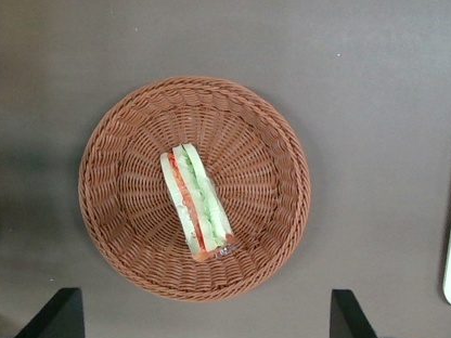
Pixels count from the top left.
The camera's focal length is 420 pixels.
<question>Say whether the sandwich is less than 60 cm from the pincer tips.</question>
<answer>Yep.</answer>
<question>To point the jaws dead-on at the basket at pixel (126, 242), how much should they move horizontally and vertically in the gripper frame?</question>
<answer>Move 14.2 cm to the left and 12.5 cm down.</answer>
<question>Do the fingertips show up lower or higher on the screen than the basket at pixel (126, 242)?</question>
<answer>In the image, the fingertips appear lower than the basket at pixel (126, 242).</answer>
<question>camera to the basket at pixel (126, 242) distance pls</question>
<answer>57.0 cm or so.</answer>
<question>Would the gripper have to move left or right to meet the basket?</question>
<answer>The basket? left.</answer>
